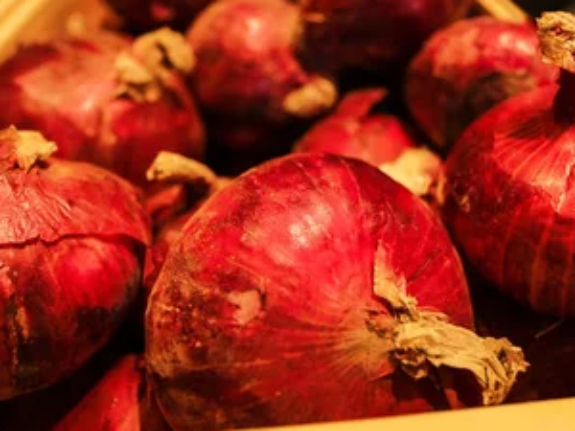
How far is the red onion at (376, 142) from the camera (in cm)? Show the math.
Edges: (296, 142), (435, 190)
Actual size: about 5.6 cm
Size in the image = sqrt((435 - 296)^2 + (190 - 142)^2) = 147 px
Focal length: about 830 px
Distance = focal length * actual size / size in the image = 830 * 5.6 / 147 = 31.6 cm
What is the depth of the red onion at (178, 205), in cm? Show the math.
Edges: (228, 177), (146, 289)
Actual size: about 4.7 cm
Size in the image = sqrt((228 - 146)^2 + (289 - 177)^2) = 139 px
Distance = focal length * actual size / size in the image = 830 * 4.7 / 139 = 28.1 cm
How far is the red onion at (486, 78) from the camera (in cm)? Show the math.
Edges: (409, 112), (536, 30)
Actual size: about 5.4 cm
Size in the image = sqrt((536 - 409)^2 + (112 - 30)^2) = 151 px
Distance = focal length * actual size / size in the image = 830 * 5.4 / 151 = 29.7 cm
